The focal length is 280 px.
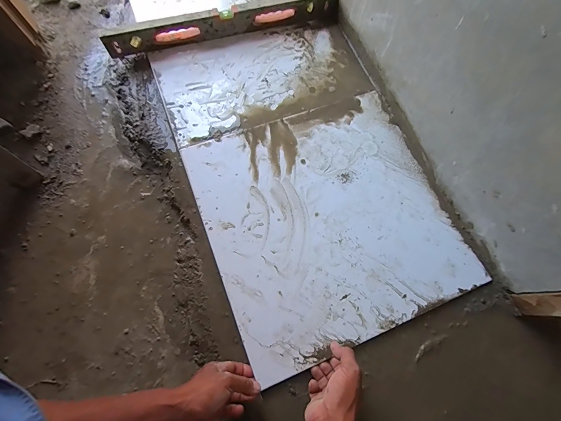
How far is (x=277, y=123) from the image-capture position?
0.64 m

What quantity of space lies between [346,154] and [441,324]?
1.276 feet

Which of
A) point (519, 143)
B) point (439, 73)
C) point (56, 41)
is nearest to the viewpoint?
point (519, 143)

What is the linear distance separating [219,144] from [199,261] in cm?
25.9

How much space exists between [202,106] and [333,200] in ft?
1.21

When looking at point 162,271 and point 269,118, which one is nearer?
point 162,271

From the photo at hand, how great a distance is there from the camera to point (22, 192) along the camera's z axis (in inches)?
23.44

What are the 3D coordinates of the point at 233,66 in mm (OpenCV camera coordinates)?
(-116, -354, 684)

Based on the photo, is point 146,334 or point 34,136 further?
point 34,136

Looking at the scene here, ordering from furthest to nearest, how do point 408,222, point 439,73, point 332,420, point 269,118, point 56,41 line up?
point 56,41, point 269,118, point 408,222, point 439,73, point 332,420

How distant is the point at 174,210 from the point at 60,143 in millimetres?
316

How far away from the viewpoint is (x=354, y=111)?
0.66 meters

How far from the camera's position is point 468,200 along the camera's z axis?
54.8cm

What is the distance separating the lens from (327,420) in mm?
359

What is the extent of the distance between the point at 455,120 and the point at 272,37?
1.605ft

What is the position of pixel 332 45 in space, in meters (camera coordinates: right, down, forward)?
(0.135, -0.428, 0.720)

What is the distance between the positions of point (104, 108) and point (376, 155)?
0.65 meters

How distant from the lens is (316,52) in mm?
711

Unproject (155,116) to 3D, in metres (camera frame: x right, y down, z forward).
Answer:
(-0.283, -0.213, 0.628)

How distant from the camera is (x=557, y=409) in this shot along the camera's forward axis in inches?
18.88

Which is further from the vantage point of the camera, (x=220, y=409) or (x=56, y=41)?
(x=56, y=41)

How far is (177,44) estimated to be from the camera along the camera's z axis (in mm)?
680

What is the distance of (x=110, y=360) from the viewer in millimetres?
509
